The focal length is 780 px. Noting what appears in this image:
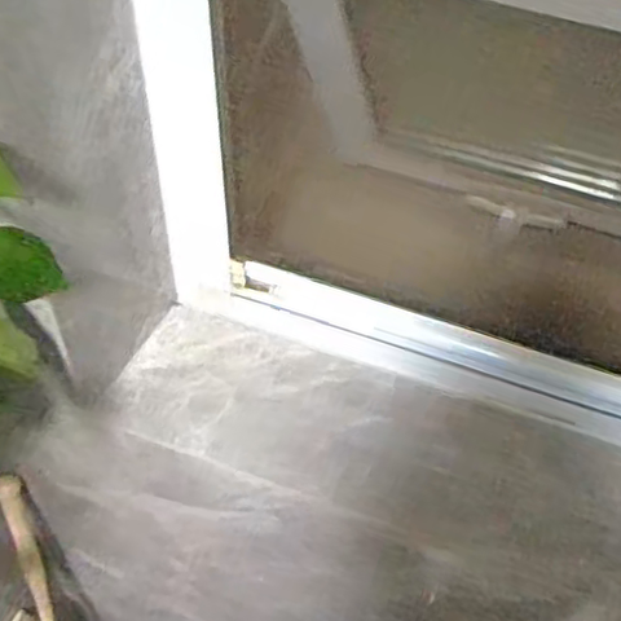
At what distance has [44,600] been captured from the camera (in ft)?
3.10

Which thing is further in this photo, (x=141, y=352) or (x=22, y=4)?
(x=141, y=352)

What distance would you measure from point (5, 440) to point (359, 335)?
0.32 m

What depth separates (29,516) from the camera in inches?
35.29

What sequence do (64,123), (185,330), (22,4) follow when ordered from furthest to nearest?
1. (185,330)
2. (64,123)
3. (22,4)

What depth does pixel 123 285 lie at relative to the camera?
707mm

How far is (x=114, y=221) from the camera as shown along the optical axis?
2.274 feet

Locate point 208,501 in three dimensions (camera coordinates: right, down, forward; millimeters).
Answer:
(-94, 180, 744)

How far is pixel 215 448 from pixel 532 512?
0.31 m

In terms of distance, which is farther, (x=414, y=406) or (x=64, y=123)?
(x=414, y=406)

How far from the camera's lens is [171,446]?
705 millimetres

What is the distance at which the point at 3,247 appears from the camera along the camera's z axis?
551mm

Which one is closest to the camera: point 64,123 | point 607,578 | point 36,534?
point 64,123

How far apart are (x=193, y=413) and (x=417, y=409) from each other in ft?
0.70

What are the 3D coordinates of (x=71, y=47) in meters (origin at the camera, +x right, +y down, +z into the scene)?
(-0.164, -0.183, 0.563)

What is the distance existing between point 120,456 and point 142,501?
77mm

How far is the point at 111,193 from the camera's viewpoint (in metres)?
0.68

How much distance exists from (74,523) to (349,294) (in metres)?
0.45

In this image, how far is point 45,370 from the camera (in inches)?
25.56

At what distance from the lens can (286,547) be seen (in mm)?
743

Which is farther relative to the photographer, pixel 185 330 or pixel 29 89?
pixel 185 330

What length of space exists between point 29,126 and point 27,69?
1.62 inches

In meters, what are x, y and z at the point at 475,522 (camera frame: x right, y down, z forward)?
(0.166, 0.213, 0.766)
